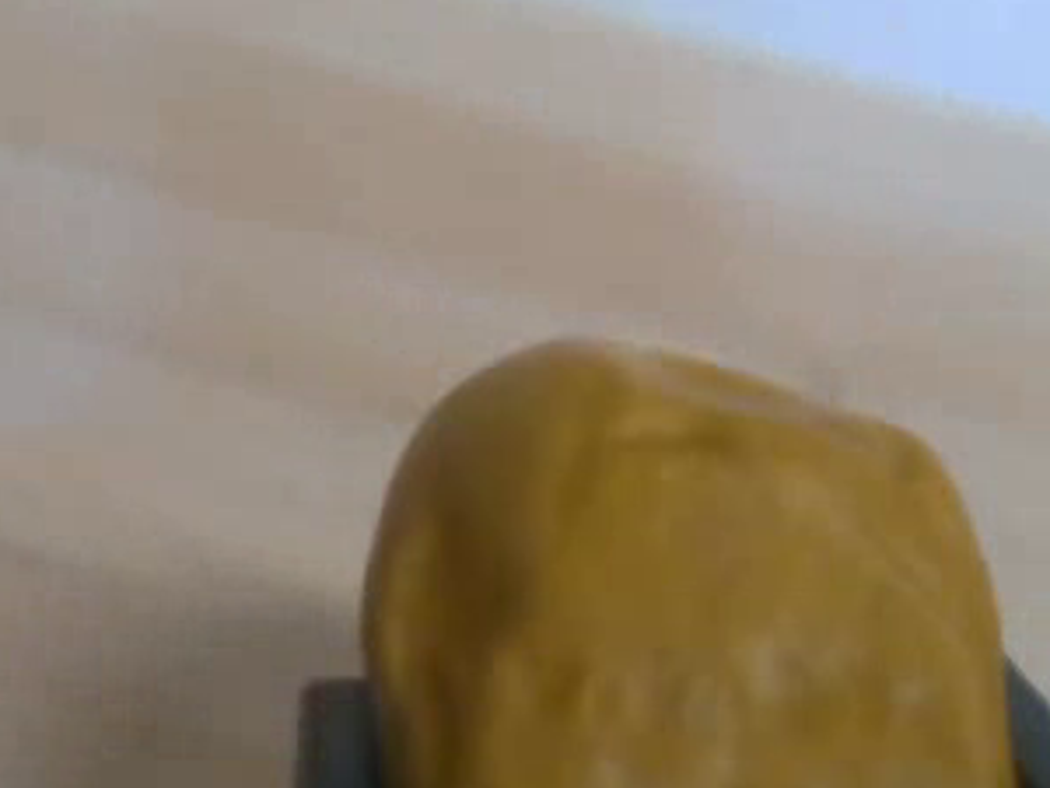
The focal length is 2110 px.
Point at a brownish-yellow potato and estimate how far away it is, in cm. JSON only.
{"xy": [684, 625], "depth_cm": 15.3}
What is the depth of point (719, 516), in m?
0.16
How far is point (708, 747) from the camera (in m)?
0.15
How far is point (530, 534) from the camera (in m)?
0.16
